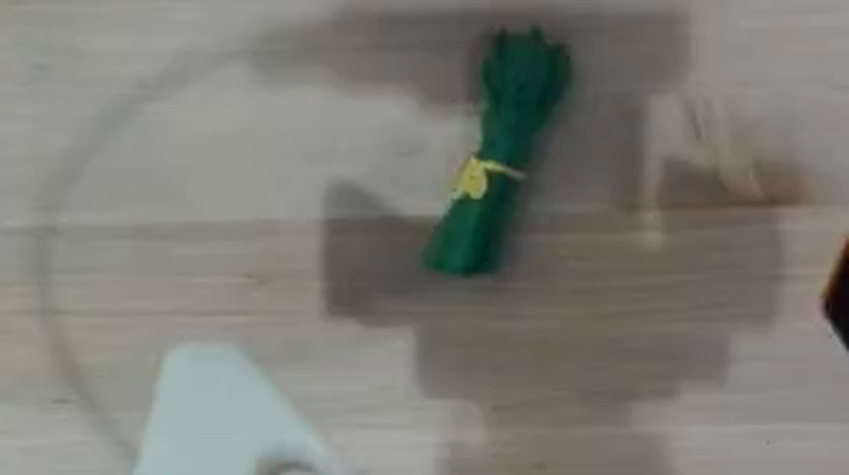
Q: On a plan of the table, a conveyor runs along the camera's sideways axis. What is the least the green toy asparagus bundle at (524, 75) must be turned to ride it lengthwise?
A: 73°
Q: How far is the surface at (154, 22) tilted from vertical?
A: 90°
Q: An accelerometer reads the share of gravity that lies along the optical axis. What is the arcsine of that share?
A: 87°
